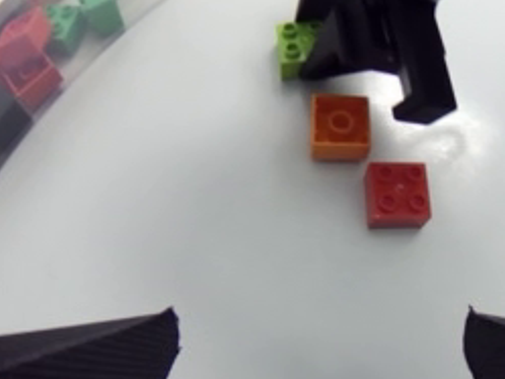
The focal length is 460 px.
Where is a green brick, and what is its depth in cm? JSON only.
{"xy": [295, 45], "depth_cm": 26.6}
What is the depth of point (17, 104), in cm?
23.4
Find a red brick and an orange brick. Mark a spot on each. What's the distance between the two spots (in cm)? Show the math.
Red brick: pixel (398, 193), depth ~ 23.9 cm
Orange brick: pixel (339, 126), depth ~ 25.7 cm
Offset across the image ~ 4.9 cm
Depth offset = 25.7 - 23.9 = 1.8 cm
Total distance = sqrt(offset across the image**2 + depth offset**2) = sqrt(4.9**2 + 1.8**2) = 5.2 cm
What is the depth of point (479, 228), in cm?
25.5
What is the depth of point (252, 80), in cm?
27.8
